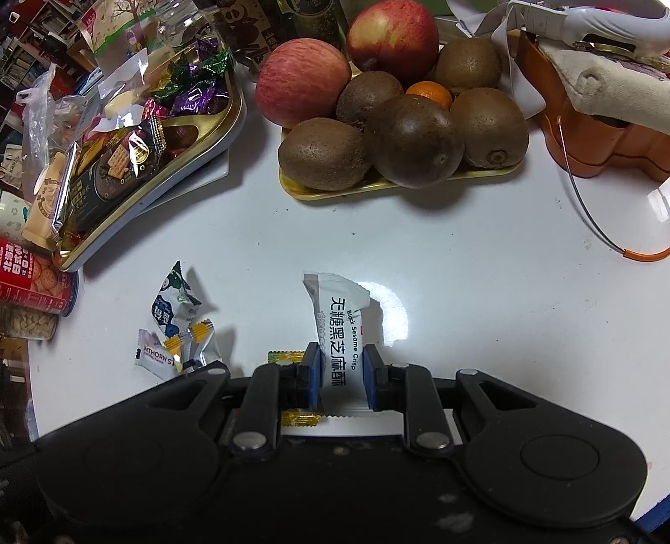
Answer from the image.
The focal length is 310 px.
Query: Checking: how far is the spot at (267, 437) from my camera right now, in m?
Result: Around 0.056 m
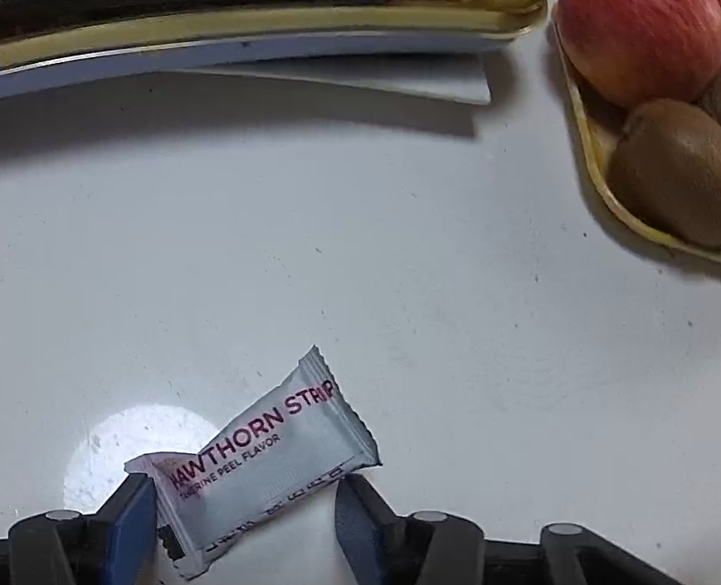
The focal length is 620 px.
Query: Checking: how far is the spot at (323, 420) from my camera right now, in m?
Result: Around 0.151 m
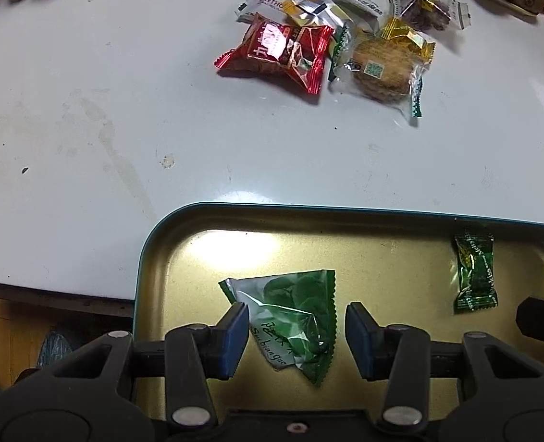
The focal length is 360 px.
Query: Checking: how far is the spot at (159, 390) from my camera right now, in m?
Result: Around 0.194 m
